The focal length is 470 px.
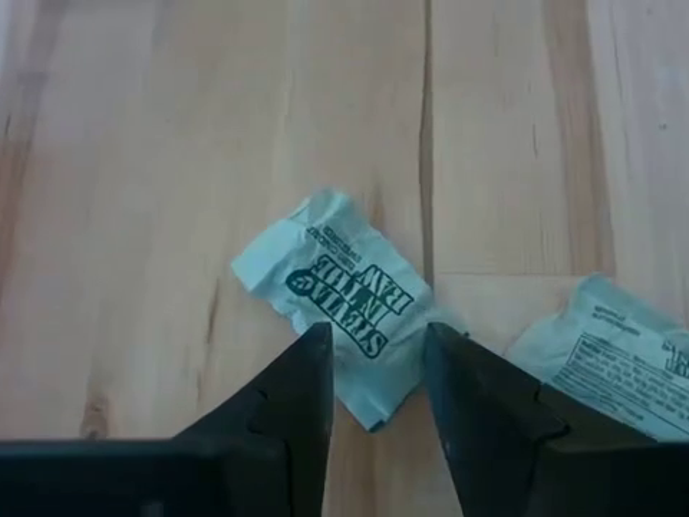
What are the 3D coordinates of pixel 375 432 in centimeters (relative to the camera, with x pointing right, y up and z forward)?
(0.7, -3.9, 10.5)

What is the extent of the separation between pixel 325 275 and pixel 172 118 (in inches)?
2.57

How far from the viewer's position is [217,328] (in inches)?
4.52

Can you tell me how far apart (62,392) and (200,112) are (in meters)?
0.08

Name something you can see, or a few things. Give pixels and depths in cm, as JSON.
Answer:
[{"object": "Stevia sachet", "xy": [339, 299], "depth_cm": 11.0}]

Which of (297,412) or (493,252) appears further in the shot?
(493,252)

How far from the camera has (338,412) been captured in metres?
0.11

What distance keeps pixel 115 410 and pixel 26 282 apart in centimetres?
4.4

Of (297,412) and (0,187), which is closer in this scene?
(297,412)

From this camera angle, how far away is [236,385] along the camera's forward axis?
111 millimetres

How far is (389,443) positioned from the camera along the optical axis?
0.341 feet

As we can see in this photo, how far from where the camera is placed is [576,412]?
0.213 ft

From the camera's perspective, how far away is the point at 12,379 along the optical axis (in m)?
0.12

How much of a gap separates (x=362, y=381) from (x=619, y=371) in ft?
0.18

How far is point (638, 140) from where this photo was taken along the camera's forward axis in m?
0.12

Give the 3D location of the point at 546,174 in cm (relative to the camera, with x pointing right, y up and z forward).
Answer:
(5.0, 2.1, 11.6)

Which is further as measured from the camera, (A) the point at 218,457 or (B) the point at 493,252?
(B) the point at 493,252

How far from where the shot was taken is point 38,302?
12.2cm
